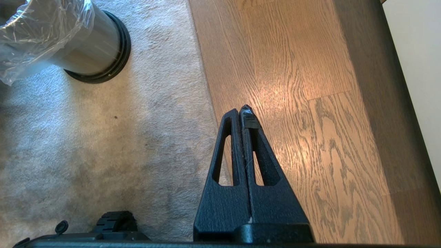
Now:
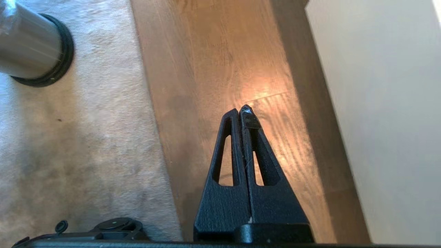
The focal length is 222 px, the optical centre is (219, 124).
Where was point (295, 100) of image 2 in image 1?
[359, 98]
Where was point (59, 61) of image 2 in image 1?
[117, 57]
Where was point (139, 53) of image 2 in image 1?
[197, 50]
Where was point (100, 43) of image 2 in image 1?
[157, 39]
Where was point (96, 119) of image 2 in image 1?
[154, 116]
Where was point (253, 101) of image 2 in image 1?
[316, 99]
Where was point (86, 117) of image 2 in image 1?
[143, 115]
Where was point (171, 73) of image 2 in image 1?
[231, 70]
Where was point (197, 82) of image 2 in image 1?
[258, 80]
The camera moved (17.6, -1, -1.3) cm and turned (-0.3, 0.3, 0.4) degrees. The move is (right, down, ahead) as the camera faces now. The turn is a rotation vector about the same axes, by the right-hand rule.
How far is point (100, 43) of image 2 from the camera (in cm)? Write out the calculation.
Match in image 1: (157, 39)
Lens distortion: small
Corrected for the turn = (157, 39) rotated by (0.3, -0.3, -0.4) degrees = (155, 38)
Disparity in x = 155 − 100 = 55 px
Pixels from centre = 155 − 219 = -64 px
Depth = (focal length × move right − pixels from centre × move ahead) / disparity = (222 × 17.6 − (-64) × (-1.3)) / 55 = (3907.2 − 83.2) / 55 = 3824 / 55 = 69.5 cm
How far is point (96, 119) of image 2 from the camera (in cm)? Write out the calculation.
Match in image 1: (154, 116)
Lens distortion: small
Corrected for the turn = (154, 116) rotated by (0.3, -0.3, -0.4) degrees = (153, 115)
Disparity in x = 153 − 96 = 57 px
Pixels from centre = 153 − 219 = -66 px
Depth = (focal length × move right − pixels from centre × move ahead) / disparity = (222 × 17.6 − (-66) × (-1.3)) / 57 = (3907.2 − 85.8) / 57 = 3821.4 / 57 = 67.0 cm
